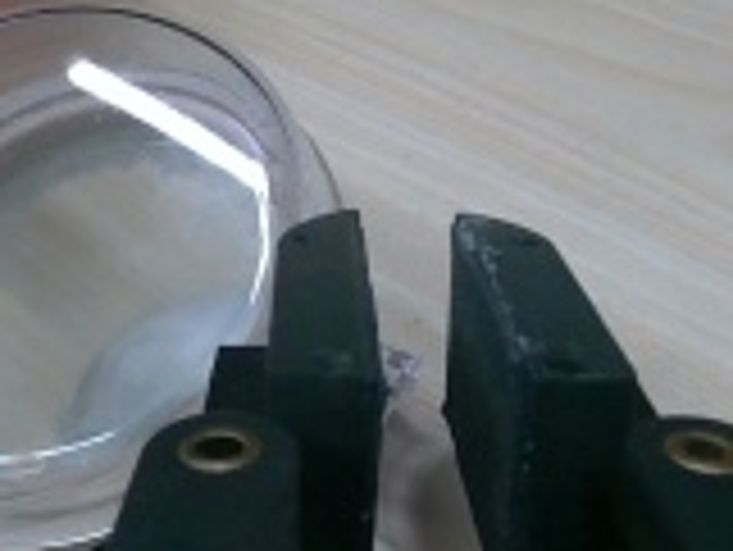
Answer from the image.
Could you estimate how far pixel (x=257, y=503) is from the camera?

About 6.5 cm

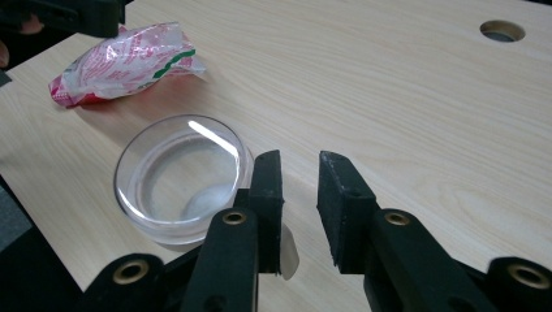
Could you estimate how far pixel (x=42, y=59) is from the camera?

About 43.4 cm

